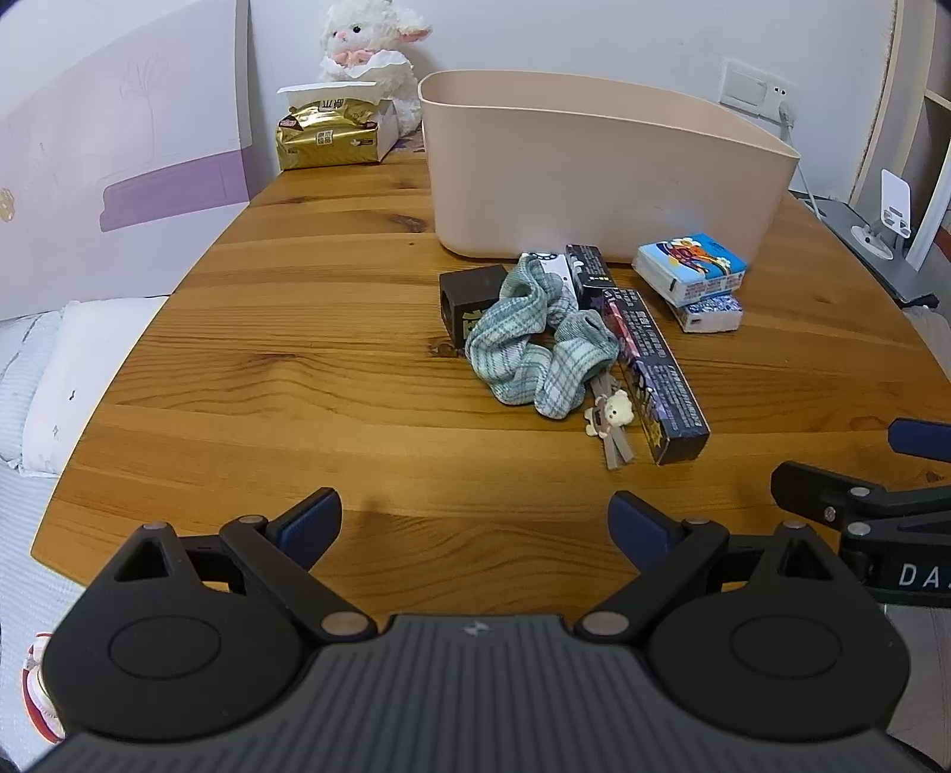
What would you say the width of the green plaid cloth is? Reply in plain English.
About 2.2 in, judging by the image.
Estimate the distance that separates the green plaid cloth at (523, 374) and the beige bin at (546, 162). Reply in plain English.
roughly 5.5 in
